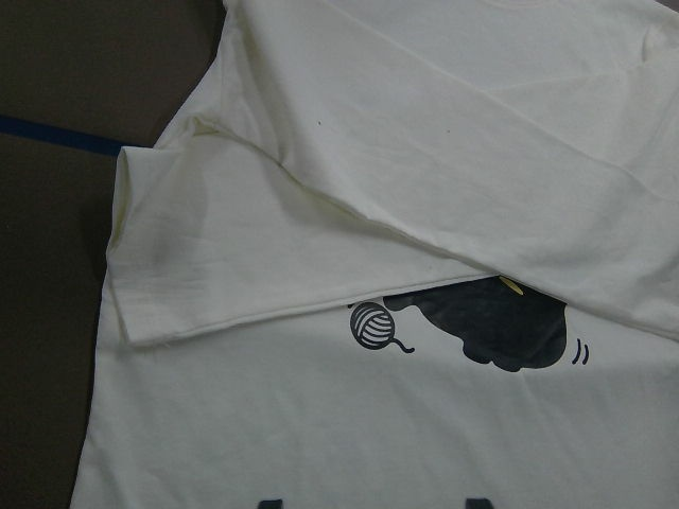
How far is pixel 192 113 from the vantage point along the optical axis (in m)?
0.31

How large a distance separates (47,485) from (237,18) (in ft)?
0.97

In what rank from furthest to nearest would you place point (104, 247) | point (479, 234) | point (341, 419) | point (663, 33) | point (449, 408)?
point (663, 33), point (479, 234), point (449, 408), point (341, 419), point (104, 247)

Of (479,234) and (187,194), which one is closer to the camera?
(187,194)

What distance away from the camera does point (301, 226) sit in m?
0.32

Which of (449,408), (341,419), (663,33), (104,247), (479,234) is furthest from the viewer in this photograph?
(663,33)

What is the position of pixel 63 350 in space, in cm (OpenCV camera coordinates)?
(-14.8, 5.0, 26.3)

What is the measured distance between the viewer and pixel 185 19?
0.32 metres

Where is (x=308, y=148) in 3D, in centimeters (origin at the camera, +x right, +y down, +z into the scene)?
(-2.1, -7.2, 32.8)

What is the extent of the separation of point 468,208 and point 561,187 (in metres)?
0.09

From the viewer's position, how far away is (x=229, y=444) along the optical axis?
28.2 cm

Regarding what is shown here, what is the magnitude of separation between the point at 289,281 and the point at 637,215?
1.027 feet

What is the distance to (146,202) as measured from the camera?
0.29 meters

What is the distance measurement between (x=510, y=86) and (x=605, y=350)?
22.2cm

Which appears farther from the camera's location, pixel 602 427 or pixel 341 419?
pixel 602 427

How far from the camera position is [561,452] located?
35.4 cm

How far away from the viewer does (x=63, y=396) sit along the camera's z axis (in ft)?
0.85

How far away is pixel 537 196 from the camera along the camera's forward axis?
1.272 feet

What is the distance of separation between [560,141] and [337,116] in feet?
0.64

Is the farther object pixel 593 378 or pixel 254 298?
pixel 593 378

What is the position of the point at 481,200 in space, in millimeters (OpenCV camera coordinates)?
(105, -42, 368)

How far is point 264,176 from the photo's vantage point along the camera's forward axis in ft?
1.03

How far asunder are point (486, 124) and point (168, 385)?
0.965 ft
